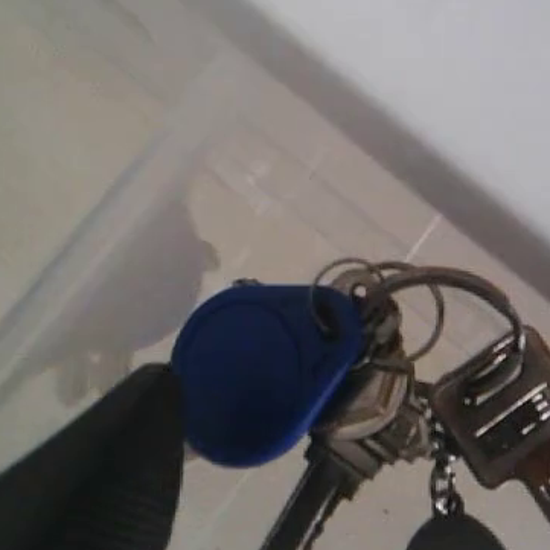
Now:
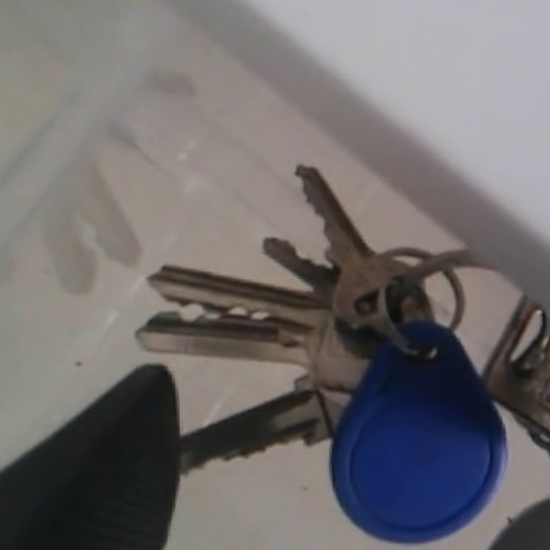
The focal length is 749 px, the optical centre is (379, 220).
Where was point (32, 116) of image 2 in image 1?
[116, 145]
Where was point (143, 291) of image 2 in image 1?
hidden
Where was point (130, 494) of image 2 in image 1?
on the gripper
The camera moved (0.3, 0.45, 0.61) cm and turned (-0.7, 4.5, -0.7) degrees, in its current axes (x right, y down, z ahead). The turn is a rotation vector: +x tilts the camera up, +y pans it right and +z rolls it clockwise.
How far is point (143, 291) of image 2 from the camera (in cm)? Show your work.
Match in image 1: hidden, so can't triangulate
Depth ≈ 28.4 cm
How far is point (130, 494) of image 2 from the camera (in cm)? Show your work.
Match in image 1: it moves with the camera, so can't triangulate
Depth ≈ 9.6 cm
